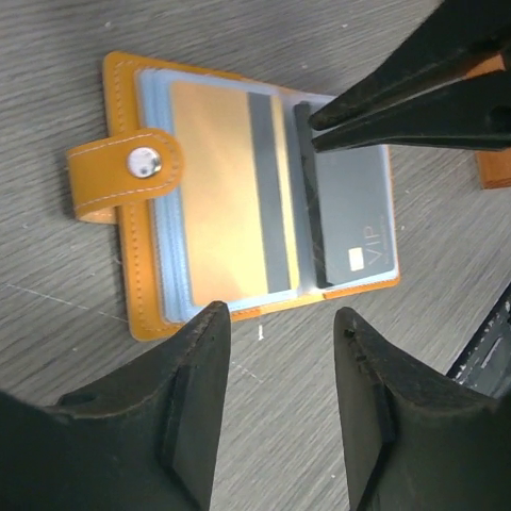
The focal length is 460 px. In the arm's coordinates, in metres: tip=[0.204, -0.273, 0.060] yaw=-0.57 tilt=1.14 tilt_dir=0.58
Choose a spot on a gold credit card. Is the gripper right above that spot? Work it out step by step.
Gold credit card: at (229, 119)
Where the gripper would land: (199, 312)
Offset right in the picture: about 0.004 m
Offset up in the picture: about 0.077 m
Picture right, in the arm's axes = (cos(yaw), sin(yaw)) = (cos(-0.57), sin(-0.57)) = (0.842, -0.540)
Picture up, in the arm's axes = (-sin(yaw), cos(yaw)) = (0.540, 0.842)
Move = offset right * picture right + offset up * picture up = 0.004 * (0.842, -0.540) + 0.077 * (0.540, 0.842) = (0.045, 0.063) m
New position = tip + move = (0.204, -0.273) + (0.045, 0.063) = (0.249, -0.210) m
Distance to move = sqrt(0.045^2 + 0.063^2) = 0.077 m
Lined up (within 0.02 m)? 0.077 >= 0.02, so no
